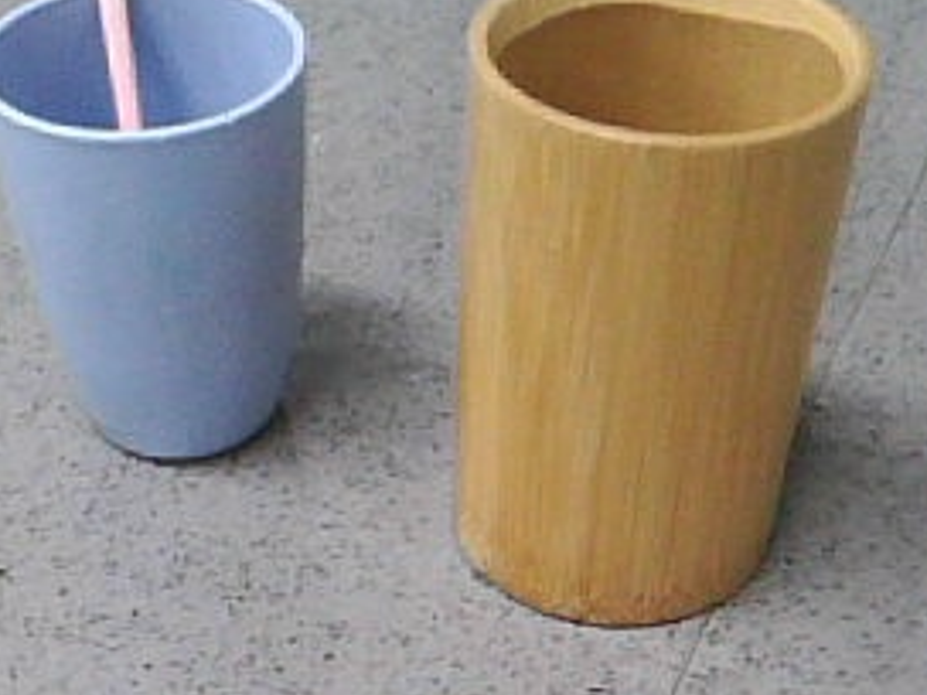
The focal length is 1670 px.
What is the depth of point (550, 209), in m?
0.33
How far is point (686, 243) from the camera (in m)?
0.33
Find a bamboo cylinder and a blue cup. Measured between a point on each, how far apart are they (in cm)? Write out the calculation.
Bamboo cylinder: at (662, 100), depth ≈ 38.4 cm
Blue cup: at (161, 233), depth ≈ 38.4 cm
Gap in the image plane ≈ 11.8 cm
Depth gap = 38.4 - 38.4 = 0.0 cm
Distance = √(gap in the image plane² + depth gap²) = √(11.8² + 0.0²) = 11.8 cm
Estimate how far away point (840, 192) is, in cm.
33.9
